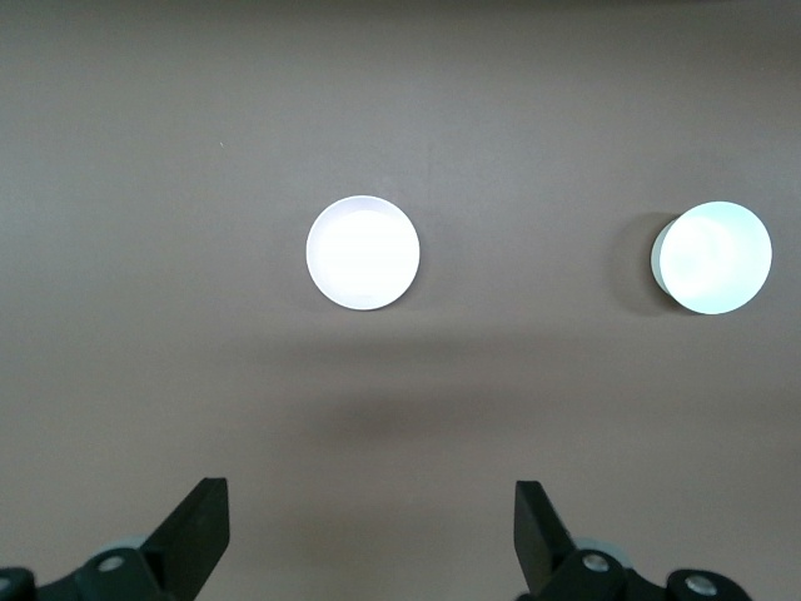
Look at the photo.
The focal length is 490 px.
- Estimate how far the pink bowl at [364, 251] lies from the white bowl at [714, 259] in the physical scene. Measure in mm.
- 395 millimeters
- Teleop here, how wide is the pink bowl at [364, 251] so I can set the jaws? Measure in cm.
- 12.2 centimeters
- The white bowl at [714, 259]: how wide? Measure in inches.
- 4.7 inches
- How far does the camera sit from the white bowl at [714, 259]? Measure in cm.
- 54.4 centimeters
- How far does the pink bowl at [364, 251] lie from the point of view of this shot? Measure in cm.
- 55.3 centimeters
